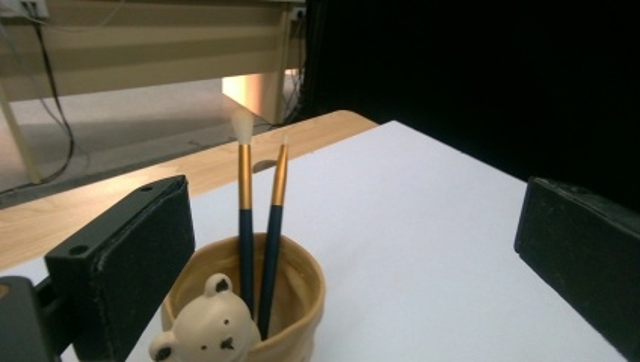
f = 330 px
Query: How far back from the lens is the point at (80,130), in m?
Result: About 1.631 m.
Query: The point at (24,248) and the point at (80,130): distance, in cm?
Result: Roughly 169.6 cm in a straight line.
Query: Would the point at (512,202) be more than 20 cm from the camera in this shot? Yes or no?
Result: yes
